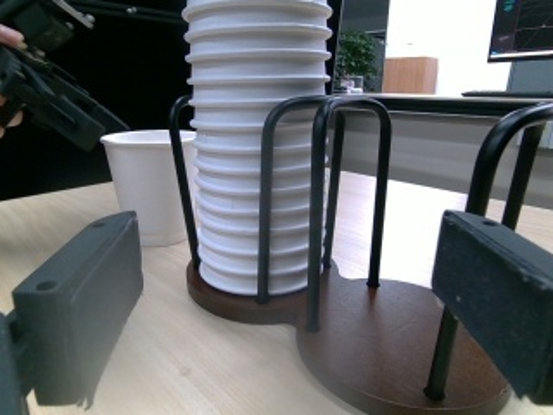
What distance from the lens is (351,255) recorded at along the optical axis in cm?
32.2

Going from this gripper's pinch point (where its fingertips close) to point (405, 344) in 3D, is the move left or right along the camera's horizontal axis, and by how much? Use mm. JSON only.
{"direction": "right", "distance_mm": 62}

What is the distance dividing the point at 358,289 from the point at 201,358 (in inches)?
4.16

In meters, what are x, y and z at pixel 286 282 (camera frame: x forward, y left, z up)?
(0.231, -0.005, -0.046)

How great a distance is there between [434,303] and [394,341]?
0.159 ft

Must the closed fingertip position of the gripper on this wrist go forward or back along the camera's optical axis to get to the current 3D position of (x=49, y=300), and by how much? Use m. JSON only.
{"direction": "back", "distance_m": 0.052}

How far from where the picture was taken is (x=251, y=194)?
209mm

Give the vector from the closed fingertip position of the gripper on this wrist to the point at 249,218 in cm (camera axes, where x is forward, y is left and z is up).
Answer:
(10.4, 1.8, 0.0)

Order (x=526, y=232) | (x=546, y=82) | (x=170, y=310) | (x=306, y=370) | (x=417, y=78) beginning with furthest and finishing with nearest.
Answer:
1. (x=417, y=78)
2. (x=546, y=82)
3. (x=526, y=232)
4. (x=170, y=310)
5. (x=306, y=370)

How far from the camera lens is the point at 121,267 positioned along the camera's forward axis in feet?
0.280

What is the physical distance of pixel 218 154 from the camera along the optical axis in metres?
0.212

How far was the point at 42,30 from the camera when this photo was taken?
0.309m

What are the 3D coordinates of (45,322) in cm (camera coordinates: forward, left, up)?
(6.1, 3.9, -2.0)

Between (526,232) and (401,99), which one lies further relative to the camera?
(401,99)

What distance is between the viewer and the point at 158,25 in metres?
1.247

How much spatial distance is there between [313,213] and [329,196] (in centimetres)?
7.1

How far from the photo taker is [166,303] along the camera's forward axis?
0.801 feet

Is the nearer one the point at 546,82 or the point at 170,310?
the point at 170,310

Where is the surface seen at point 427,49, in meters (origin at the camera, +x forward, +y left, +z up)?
(4.153, -1.635, 1.718)

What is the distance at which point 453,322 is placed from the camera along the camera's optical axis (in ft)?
0.477

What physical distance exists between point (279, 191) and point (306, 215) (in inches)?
0.99

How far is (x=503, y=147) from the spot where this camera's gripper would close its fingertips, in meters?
0.075

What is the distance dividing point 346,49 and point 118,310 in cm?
462.9

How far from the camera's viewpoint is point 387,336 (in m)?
0.199

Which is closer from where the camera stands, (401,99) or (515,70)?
(401,99)

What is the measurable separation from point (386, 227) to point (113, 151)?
26.8 cm

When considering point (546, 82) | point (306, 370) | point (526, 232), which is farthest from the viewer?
point (546, 82)
